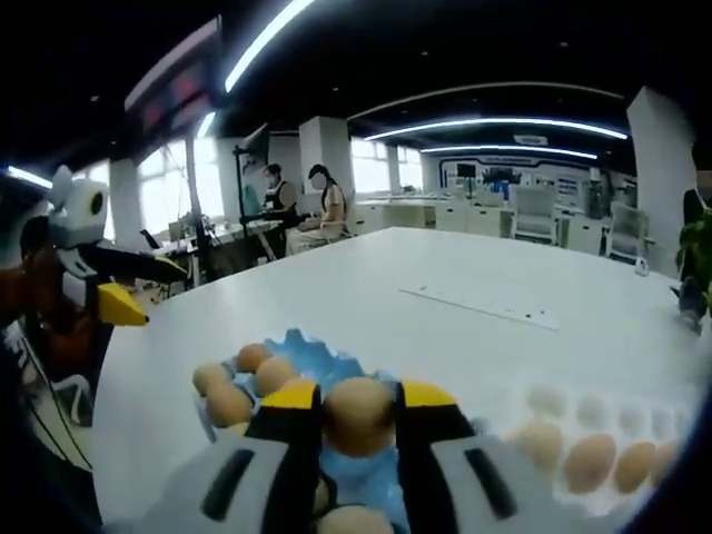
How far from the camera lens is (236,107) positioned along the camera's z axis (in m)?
2.66

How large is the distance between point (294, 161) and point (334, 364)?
502.8cm

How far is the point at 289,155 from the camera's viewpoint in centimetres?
428.1

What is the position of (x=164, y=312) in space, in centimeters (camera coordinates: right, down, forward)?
(-44.9, 8.4, 39.4)

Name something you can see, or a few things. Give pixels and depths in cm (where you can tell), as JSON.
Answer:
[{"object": "brown egg", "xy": [358, 414], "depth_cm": 8.9}, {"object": "blue egg tray", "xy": [306, 347], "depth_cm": 24.7}, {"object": "white tray", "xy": [606, 416]}]

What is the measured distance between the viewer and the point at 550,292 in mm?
340

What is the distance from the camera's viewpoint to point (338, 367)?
20.8 centimetres

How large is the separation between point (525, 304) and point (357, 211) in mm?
3290

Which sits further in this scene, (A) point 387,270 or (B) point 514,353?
(A) point 387,270

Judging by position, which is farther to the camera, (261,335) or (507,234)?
(507,234)

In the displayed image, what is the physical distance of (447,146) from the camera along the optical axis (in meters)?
5.59

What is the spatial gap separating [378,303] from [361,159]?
5.75 m

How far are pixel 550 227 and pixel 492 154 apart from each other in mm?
5186

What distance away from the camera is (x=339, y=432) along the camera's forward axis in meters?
0.09

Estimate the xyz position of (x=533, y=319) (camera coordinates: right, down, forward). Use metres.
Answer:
(0.260, 0.066, 0.273)

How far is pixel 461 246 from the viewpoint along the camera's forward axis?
69.3cm

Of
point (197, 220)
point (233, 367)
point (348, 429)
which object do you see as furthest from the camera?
point (197, 220)

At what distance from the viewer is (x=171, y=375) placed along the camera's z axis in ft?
0.70
